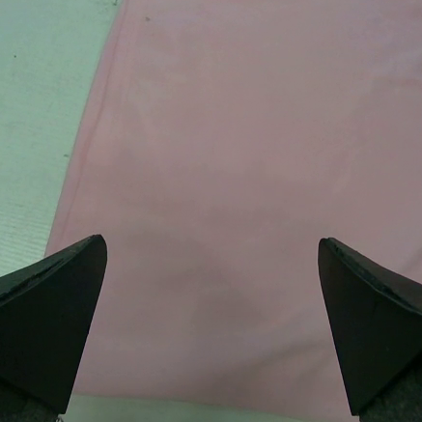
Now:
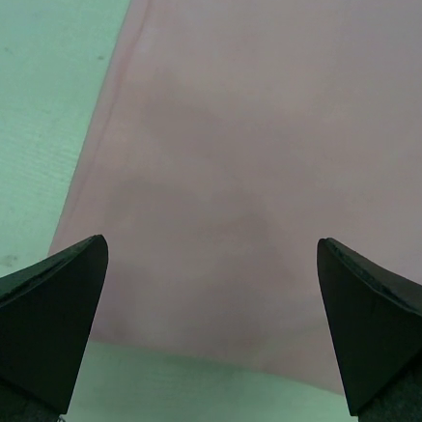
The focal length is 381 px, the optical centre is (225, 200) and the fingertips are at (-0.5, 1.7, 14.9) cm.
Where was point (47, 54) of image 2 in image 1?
[19, 157]
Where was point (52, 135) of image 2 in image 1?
[25, 226]
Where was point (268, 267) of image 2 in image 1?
[230, 310]
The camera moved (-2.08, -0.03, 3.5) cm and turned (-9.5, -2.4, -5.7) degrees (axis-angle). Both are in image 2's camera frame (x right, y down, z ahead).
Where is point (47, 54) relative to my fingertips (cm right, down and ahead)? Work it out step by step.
Match in image 1: (19, 157)
Lens distortion: small
With the camera's turn undone = (19, 157) rotated by (9.5, 2.4, 5.7) degrees = (40, 73)
Disparity in y = 73 - 54 = 19 px
Pixels from centre = 73 - 200 = -127 px
Depth = (focal length × move down - pixels from centre × move ahead) / disparity = (381 × (-0.03) - (-127) × 3.5) / 19 = (-11.43 - (-444.5)) / 19 = 433.07 / 19 = 22.8 cm
Right of the camera ≈ -10.8 cm
Down from the camera ≈ -8.8 cm
From the fingertips = (right, down, depth) - fingertips = (-10.8, -8.8, 22.8) - (-0.5, 1.7, 14.9) = (-10.3, -10.5, 7.9) cm
If I closed now, would that point be between the fingertips? no
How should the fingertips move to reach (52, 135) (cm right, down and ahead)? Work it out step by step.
Match in image 1: (25, 226)
Lens distortion: small
With the camera's turn undone = (25, 226) rotated by (9.5, 2.4, 5.7) degrees = (45, 144)
Disparity in y = 144 - 135 = 9 px, too small to triangulate
Estimated depth ≈ 21.8 cm
Right of the camera = (x - centre x) × depth / focal length = (52 - 225) × 21.8 / 381 = -9.9 cm
Down from the camera = (y - centre y) × depth / focal length = (135 - 200) × 21.8 / 381 = -3.7 cm
From the fingertips = (right, down, depth) - fingertips = (-9.9, -3.7, 21.8) - (-0.5, 1.7, 14.9) = (-9.4, -5.4, 6.9) cm
If I closed now, would that point be between the fingertips? no
